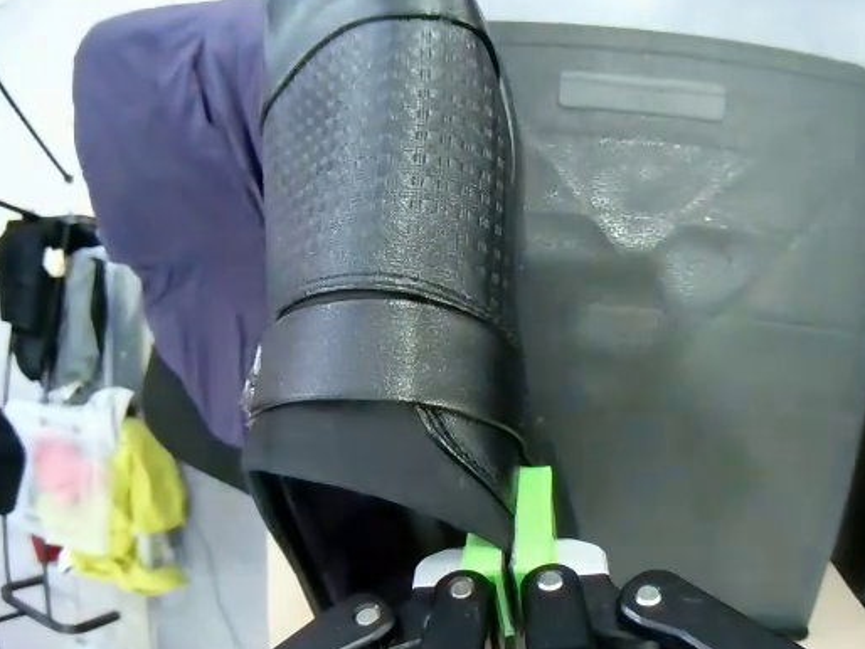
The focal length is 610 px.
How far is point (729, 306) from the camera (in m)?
0.222
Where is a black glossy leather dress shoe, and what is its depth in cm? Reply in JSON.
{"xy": [382, 453], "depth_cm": 11.0}
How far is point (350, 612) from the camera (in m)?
0.099
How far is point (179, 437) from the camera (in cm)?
87.1
